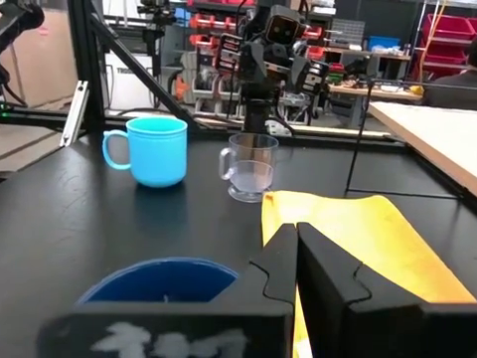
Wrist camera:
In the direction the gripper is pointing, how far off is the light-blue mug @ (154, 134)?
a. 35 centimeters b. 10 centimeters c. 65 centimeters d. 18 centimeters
a. 35 centimeters

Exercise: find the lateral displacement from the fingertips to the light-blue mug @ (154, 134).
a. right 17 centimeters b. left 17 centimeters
b. left 17 centimeters

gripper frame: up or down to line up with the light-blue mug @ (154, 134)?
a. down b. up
a. down

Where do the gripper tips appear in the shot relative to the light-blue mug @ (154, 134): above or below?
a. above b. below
b. below

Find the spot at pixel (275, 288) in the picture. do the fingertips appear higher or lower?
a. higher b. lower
a. higher

